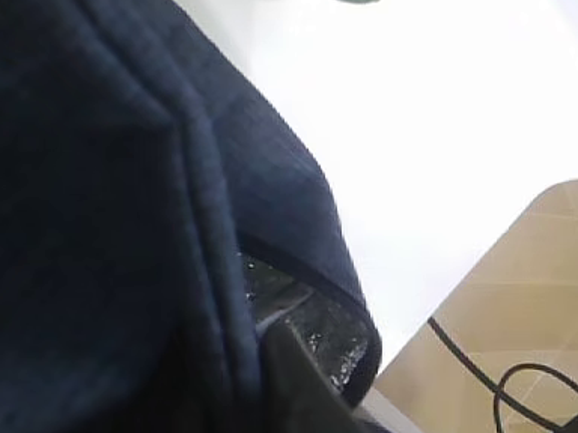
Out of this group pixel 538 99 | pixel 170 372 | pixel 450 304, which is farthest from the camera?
pixel 450 304

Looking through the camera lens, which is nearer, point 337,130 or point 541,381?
point 337,130

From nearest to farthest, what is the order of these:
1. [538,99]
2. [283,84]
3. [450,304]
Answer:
[283,84] → [538,99] → [450,304]

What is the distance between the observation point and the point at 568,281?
1693mm

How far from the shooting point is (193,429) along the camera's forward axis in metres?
0.087

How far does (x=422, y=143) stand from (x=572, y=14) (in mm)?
124

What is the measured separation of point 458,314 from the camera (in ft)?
4.955

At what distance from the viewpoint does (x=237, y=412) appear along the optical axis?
93mm

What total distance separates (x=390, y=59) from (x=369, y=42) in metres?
0.015

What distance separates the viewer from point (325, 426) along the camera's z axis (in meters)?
0.089

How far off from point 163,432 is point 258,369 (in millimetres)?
19

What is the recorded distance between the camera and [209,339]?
9.8 cm

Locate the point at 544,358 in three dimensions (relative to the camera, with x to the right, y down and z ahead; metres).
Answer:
(0.546, 0.305, 1.684)

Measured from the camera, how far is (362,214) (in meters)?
0.364

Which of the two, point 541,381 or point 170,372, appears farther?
point 541,381

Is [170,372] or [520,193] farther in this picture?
[520,193]

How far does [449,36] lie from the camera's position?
37.7 centimetres

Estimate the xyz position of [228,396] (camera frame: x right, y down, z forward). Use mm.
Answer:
(-8, 23, 94)

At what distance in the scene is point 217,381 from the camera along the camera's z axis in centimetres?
9.7

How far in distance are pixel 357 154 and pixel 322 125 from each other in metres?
0.025

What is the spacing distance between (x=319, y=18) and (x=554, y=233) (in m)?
1.418

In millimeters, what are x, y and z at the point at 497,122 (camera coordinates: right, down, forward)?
(110, -50, 405)
